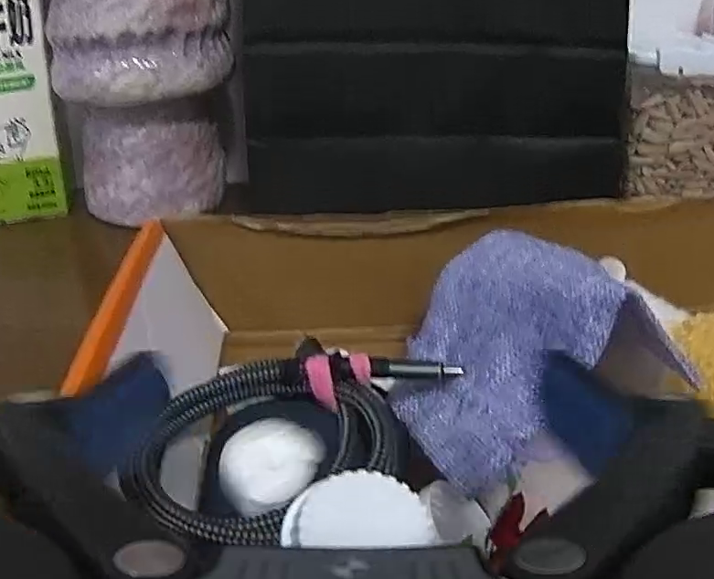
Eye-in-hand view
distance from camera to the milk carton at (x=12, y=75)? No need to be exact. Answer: 43 cm
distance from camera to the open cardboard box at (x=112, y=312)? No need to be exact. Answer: 23 cm
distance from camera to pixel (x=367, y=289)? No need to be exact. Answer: 33 cm
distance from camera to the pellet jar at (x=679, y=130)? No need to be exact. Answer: 44 cm
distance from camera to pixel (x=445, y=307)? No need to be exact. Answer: 27 cm
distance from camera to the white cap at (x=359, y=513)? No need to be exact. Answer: 18 cm
